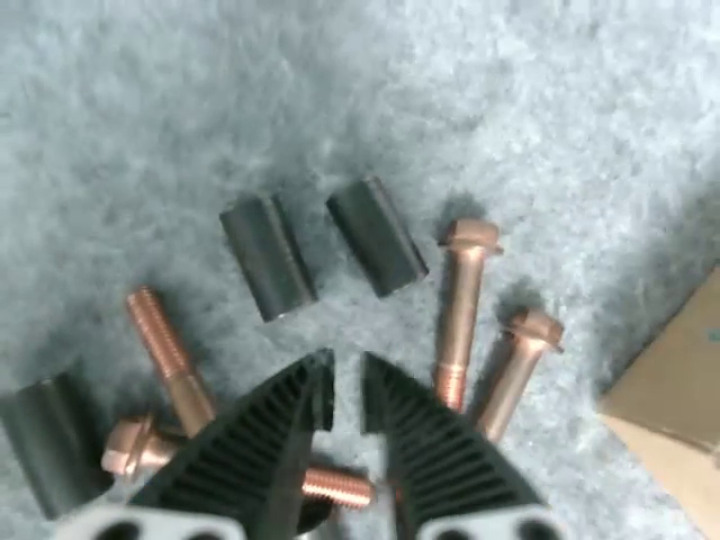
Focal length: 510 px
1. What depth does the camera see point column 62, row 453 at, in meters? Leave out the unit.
0.127
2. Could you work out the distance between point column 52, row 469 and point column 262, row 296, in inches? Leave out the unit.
2.6
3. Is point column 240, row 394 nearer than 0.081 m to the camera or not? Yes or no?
no
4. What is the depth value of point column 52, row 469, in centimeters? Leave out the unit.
12.5
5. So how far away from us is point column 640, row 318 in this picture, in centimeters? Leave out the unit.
17.3
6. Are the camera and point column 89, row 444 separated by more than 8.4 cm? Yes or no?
yes
